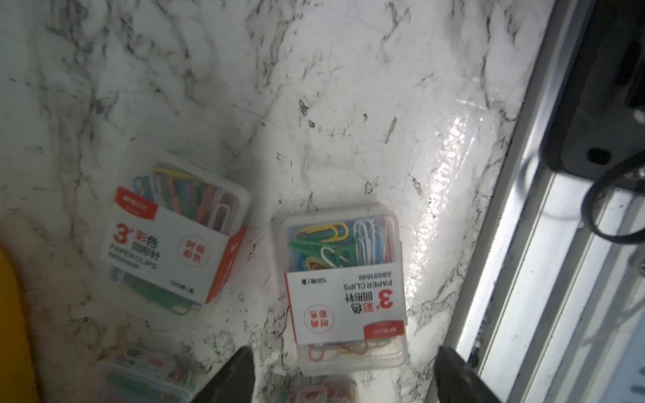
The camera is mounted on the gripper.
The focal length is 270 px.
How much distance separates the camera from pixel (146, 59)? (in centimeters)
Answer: 12.6 centimeters
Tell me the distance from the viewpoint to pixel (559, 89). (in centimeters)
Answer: 11.2 centimeters
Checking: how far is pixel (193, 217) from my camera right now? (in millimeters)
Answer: 115 millimeters
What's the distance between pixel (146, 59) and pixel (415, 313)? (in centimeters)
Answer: 17.1 centimeters
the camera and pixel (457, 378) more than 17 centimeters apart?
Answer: No
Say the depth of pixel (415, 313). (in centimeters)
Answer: 13.9 centimeters
